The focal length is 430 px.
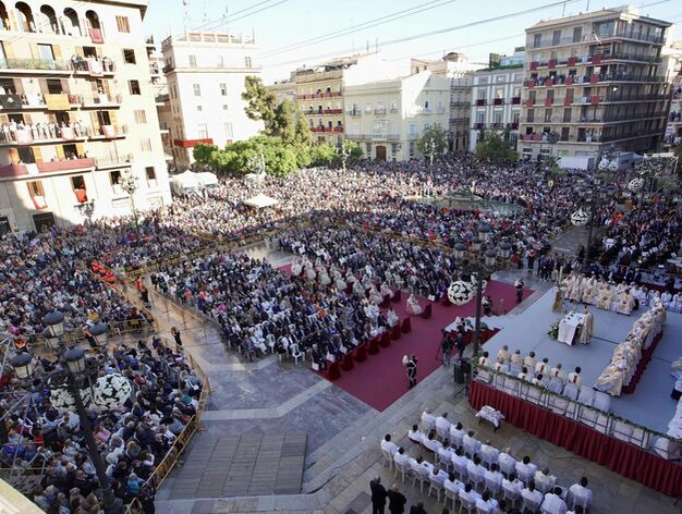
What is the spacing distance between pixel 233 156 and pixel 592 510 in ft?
145

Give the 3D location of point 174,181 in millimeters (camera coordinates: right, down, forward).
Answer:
(-16495, -7517, 42875)

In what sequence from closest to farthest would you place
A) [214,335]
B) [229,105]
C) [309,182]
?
[214,335] < [309,182] < [229,105]

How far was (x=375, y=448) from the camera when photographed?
11.5 metres

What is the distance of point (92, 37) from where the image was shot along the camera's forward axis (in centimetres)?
3412

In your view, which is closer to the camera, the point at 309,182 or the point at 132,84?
the point at 132,84

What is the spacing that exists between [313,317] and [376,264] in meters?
6.42

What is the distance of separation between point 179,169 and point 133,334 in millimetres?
44089

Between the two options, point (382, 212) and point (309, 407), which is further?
point (382, 212)

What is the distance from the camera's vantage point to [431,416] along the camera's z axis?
11.6m

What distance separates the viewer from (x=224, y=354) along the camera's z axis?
1692cm

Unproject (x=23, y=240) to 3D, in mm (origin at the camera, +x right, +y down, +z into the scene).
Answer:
(-22015, -1171, 29938)

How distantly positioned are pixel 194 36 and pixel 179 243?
37.9 meters

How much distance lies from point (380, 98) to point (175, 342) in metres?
52.3

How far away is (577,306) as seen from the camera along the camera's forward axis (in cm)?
1664

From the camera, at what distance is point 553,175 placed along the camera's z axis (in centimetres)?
4228

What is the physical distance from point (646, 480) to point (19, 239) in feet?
122

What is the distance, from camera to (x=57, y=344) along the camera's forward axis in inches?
314

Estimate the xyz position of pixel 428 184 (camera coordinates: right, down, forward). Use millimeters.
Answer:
(8288, -6847, 40812)

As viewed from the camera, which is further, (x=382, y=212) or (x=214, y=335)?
(x=382, y=212)

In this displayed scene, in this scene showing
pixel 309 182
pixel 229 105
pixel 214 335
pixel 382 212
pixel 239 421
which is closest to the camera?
pixel 239 421

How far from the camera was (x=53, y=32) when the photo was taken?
32.4 m

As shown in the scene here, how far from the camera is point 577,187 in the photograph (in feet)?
118
